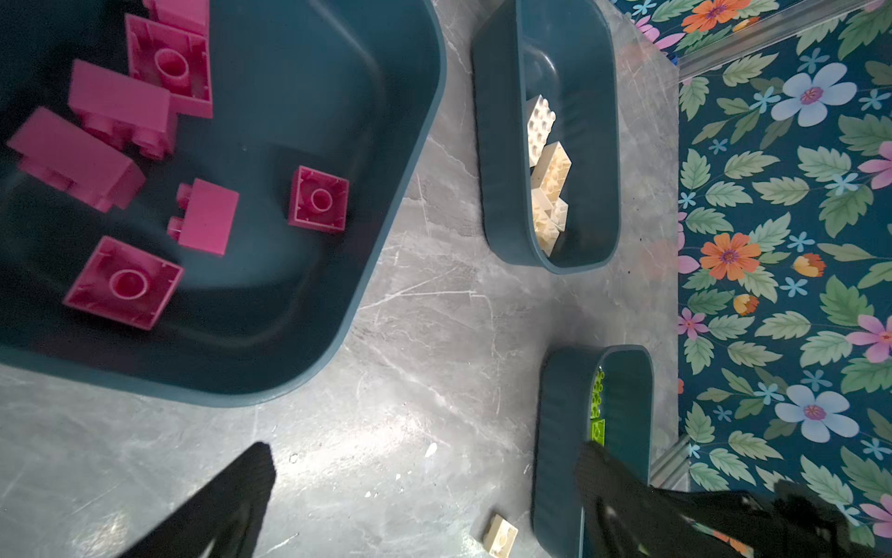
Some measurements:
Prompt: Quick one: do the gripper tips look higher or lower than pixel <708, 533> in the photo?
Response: higher

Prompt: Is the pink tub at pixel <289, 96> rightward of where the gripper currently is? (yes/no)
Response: no

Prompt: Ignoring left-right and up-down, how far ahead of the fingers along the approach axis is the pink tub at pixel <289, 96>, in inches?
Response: 6.8 inches

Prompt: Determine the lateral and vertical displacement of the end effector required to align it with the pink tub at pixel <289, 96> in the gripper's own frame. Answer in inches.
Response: 3.5 inches left; 3.8 inches up

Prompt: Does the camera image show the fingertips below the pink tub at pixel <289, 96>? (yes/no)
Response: yes

